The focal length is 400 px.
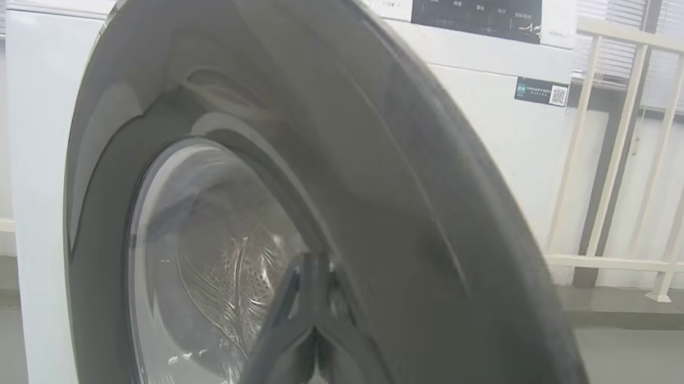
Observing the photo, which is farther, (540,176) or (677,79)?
(677,79)

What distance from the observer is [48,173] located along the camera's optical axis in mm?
394

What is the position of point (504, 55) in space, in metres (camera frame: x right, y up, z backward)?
(0.181, 0.151, -0.461)

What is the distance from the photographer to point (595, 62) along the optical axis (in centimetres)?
146.0

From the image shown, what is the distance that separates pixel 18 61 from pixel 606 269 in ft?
6.704

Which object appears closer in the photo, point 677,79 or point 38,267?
point 38,267

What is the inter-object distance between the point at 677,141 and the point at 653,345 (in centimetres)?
77.7

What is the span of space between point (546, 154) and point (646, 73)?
4.494ft

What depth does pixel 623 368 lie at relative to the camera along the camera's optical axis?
47.60 inches

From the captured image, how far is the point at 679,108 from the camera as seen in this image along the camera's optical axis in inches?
60.07

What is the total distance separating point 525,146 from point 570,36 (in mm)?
131

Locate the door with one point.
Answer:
(376, 192)

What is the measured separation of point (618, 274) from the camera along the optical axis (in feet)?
5.672

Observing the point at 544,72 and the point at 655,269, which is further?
the point at 655,269

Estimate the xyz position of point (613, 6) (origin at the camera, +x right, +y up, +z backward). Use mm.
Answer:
(963, 659, -1466)

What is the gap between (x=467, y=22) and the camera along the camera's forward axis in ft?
1.479

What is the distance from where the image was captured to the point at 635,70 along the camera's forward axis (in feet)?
4.830

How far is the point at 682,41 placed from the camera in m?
1.481
